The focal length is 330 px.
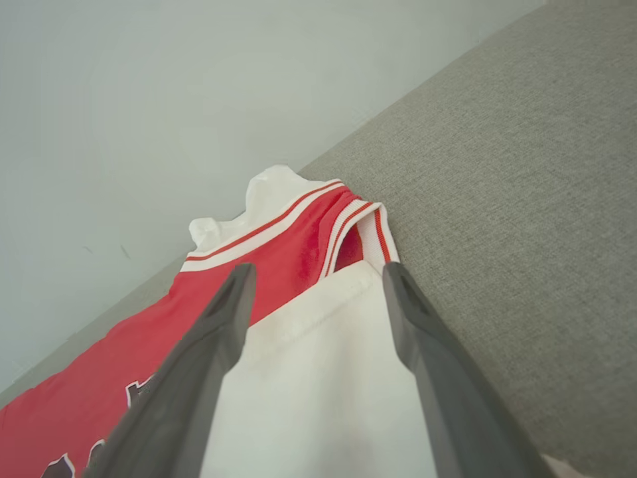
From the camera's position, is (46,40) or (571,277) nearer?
(571,277)

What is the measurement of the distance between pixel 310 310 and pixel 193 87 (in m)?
0.34

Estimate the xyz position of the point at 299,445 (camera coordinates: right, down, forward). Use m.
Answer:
(-0.007, 0.077, 0.116)

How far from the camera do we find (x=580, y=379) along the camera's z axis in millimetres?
88

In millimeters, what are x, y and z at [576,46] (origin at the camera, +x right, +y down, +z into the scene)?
(152, -114, 189)

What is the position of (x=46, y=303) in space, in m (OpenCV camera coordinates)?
(-0.423, 0.100, 0.506)

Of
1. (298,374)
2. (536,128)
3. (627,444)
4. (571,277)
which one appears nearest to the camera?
(627,444)

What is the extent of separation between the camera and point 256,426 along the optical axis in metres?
0.13

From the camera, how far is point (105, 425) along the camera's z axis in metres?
0.20

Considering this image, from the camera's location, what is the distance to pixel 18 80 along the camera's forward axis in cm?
36.0

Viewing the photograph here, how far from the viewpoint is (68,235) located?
456mm

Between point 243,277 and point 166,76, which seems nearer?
point 243,277

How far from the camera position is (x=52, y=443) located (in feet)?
0.72

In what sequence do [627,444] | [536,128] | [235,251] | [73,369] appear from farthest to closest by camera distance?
1. [73,369]
2. [235,251]
3. [536,128]
4. [627,444]

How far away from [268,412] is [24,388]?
0.38 meters

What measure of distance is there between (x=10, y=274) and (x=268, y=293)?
1.666 feet

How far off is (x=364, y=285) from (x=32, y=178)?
0.47 metres

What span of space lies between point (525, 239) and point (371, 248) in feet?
0.21

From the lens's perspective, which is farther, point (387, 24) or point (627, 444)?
point (387, 24)

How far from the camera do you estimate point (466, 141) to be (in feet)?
0.61

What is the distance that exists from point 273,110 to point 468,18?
24.7 centimetres

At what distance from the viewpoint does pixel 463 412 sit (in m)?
0.06

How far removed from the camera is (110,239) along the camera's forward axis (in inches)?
18.38
